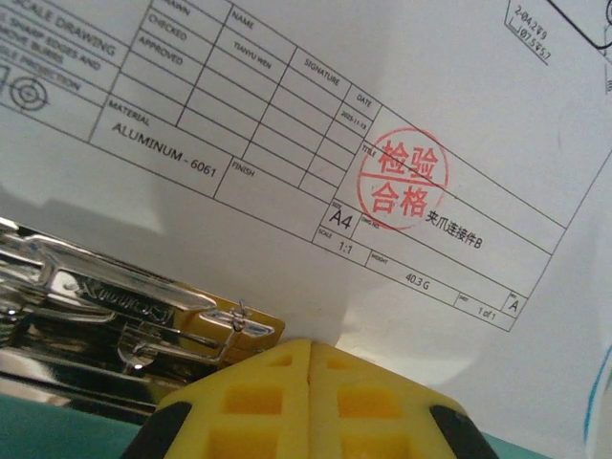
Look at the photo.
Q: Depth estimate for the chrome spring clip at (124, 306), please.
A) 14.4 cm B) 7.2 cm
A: B
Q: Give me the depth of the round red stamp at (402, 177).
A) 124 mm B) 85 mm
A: B
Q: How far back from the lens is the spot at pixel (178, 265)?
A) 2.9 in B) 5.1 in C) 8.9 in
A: A
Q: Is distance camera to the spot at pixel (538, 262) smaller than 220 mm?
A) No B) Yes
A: B
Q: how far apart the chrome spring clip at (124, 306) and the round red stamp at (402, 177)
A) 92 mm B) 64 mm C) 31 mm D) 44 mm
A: B
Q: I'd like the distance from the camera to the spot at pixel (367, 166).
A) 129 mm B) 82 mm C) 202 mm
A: B
